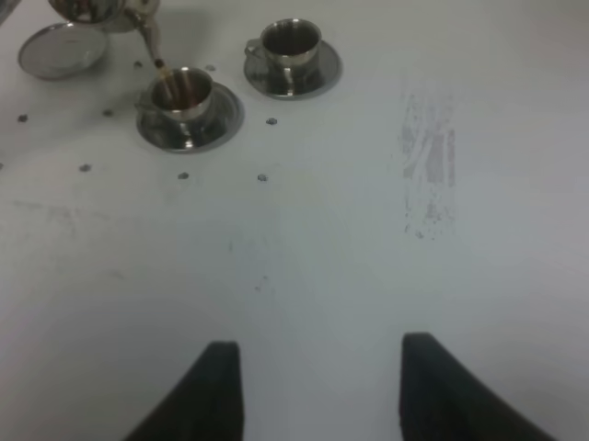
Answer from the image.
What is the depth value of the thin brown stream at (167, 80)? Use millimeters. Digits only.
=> 510
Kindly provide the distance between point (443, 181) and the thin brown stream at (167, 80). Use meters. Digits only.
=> 0.263
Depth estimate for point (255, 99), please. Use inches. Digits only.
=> 21.6
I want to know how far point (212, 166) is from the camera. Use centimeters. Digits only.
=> 49.6
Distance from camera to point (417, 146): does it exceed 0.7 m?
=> no
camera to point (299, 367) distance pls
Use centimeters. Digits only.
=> 37.6
